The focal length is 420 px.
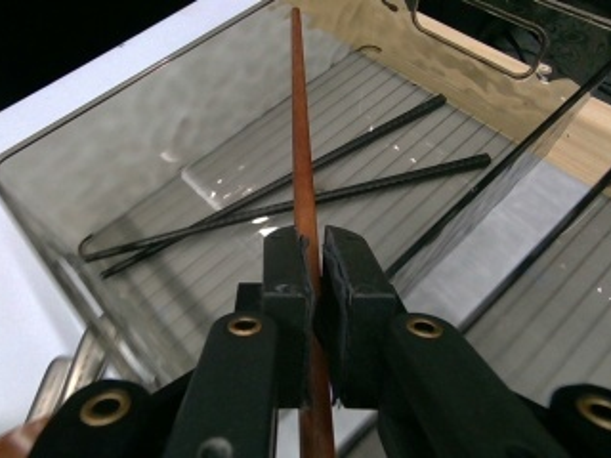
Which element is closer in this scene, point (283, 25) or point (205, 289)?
point (205, 289)

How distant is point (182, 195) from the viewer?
0.818 feet

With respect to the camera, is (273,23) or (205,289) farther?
(273,23)

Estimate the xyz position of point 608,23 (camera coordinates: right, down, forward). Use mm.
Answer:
(140, -96, 206)

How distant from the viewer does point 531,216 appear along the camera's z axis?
23.8 cm

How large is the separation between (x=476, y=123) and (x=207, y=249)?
0.611 feet

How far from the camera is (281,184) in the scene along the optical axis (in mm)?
250

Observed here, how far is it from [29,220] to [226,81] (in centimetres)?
13.1

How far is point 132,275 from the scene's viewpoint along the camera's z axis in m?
0.223

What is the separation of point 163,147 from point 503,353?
0.207 m

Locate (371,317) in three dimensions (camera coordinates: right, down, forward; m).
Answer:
(0.011, 0.015, 0.072)

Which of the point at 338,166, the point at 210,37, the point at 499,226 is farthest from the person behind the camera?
the point at 338,166

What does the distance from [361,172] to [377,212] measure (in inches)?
1.17

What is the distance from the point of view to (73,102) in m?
0.296

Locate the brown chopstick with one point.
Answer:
[302, 163]

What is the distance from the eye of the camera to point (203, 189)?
25.1cm

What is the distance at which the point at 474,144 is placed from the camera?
0.866ft

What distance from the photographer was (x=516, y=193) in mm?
246
